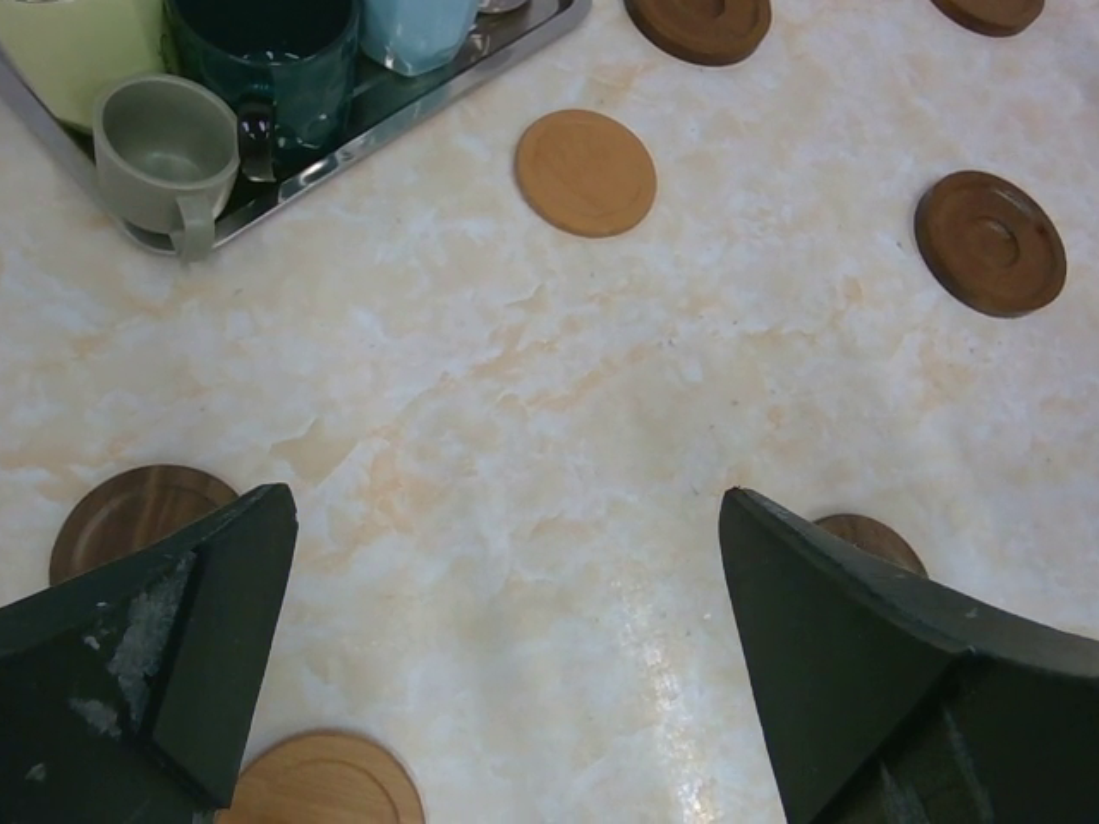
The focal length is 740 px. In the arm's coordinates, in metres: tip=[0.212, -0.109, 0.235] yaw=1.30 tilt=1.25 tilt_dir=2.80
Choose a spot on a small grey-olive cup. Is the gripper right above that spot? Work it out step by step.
Small grey-olive cup: at (148, 184)
Going straight down, the gripper lands at: (412, 619)
Error right in the image ≈ -0.132 m
Error up in the image ≈ 0.181 m
Image right, in the arm's axes = (cos(yaw), sin(yaw)) = (cos(1.30), sin(1.30)) = (0.267, 0.964)
Image up, in the arm's axes = (-sin(yaw), cos(yaw)) = (-0.964, 0.267)
Move = error right * image right + error up * image up = -0.132 * (0.267, 0.964) + 0.181 * (-0.964, 0.267) = (-0.210, -0.079) m
New position = tip + move = (0.212, -0.109) + (-0.210, -0.079) = (0.002, -0.188) m
Distance to move = sqrt((-0.210)^2 + (-0.079)^2) = 0.224 m
Lined up (within 0.02 m)? 0.224 >= 0.02, so no
